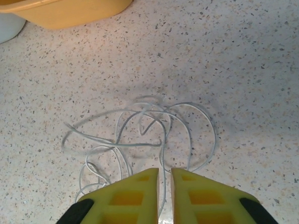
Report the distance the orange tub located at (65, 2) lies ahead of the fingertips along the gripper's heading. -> 129 millimeters
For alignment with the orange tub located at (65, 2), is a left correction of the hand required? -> Yes
